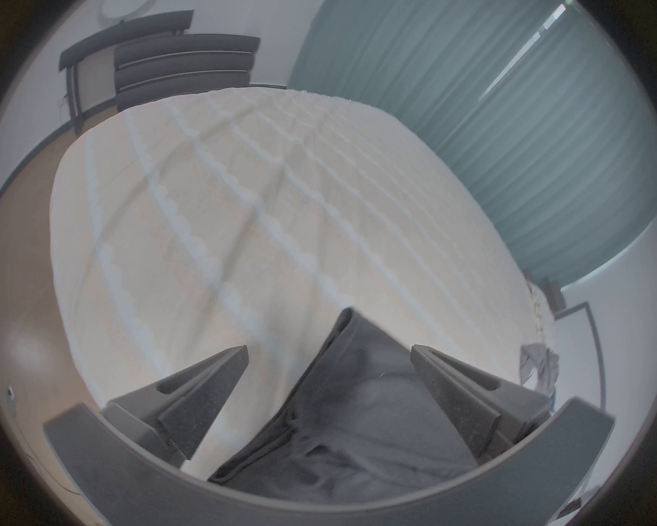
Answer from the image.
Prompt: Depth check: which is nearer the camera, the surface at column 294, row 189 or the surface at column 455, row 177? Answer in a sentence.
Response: The surface at column 294, row 189 is the nearer one.

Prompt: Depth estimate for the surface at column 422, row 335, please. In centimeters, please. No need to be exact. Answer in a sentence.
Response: I'd say 21 cm.

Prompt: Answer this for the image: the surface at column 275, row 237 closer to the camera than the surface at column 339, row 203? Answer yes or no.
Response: yes

